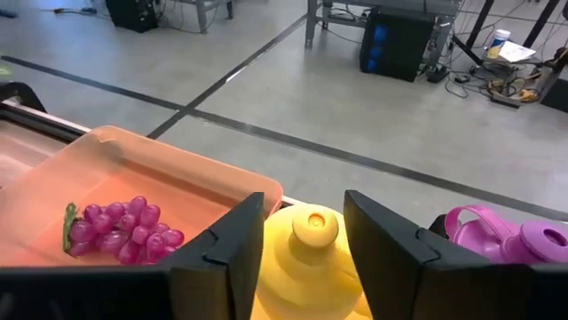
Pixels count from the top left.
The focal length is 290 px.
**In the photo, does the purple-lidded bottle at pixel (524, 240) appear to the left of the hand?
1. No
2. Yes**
1. No

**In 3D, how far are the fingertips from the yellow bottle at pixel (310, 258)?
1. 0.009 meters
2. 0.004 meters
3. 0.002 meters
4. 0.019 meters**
4. 0.019 meters

